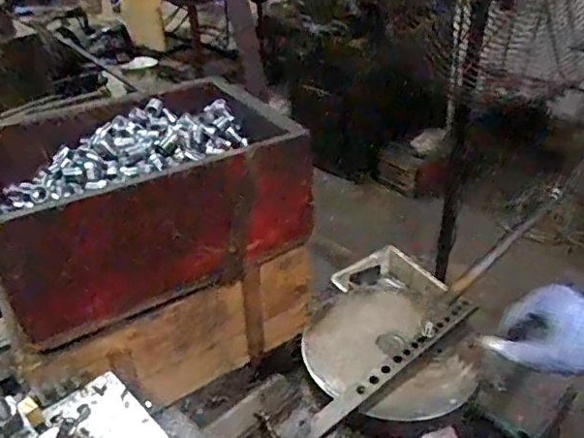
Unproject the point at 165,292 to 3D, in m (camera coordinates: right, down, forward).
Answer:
(-0.141, 0.081, 0.617)

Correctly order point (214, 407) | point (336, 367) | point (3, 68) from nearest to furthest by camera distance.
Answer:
point (336, 367), point (214, 407), point (3, 68)

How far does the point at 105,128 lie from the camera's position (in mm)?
690

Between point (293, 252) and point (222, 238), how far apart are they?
115 millimetres

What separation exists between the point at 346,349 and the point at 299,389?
63mm

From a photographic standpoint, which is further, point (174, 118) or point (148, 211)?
point (174, 118)

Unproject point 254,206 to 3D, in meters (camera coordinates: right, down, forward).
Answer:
(-0.043, -0.014, 0.632)

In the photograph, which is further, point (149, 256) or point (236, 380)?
point (236, 380)

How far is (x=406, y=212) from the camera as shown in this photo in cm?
147.8

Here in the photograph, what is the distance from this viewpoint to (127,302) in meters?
0.592

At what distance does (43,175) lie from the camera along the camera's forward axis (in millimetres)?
649

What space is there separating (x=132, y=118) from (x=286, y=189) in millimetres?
237

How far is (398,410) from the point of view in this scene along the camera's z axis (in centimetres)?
52.0

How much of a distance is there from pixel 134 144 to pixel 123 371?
10.14 inches

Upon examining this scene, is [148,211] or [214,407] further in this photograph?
[214,407]

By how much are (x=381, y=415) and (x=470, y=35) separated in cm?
123.2

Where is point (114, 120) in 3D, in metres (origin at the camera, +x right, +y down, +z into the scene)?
(-0.225, -0.125, 0.704)

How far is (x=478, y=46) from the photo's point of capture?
5.359ft

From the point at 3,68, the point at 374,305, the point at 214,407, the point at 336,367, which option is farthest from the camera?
the point at 3,68

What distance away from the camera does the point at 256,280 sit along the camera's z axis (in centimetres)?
69.2

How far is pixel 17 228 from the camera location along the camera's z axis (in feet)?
1.659

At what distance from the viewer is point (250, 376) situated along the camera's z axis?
2.386ft

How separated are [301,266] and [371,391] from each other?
23.7cm
